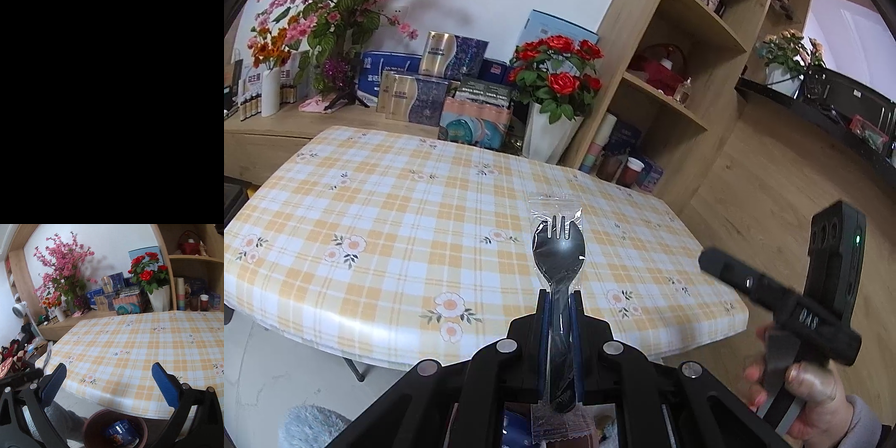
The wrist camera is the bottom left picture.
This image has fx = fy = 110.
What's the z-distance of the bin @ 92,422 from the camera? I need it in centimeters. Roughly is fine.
Roughly 34 cm.

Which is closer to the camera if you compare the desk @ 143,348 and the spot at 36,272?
That's the desk @ 143,348.

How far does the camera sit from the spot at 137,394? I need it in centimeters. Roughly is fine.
I'd say 26 cm.

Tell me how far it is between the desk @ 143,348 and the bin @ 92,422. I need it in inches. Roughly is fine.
Close to 16 in.

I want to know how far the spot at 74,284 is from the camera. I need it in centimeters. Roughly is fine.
It's 104 cm away.

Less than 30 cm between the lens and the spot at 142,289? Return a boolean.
false

